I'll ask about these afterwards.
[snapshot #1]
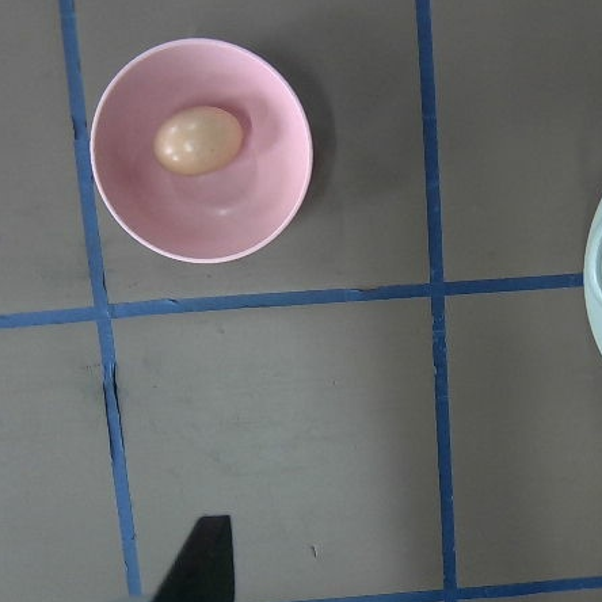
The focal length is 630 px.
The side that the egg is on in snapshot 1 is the left.
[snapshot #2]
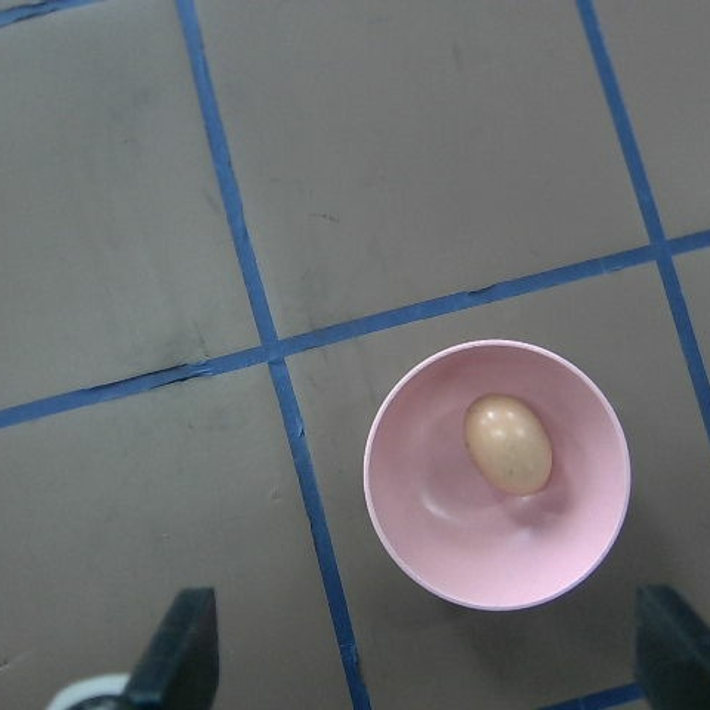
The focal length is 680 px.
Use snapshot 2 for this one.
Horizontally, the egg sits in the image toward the right.
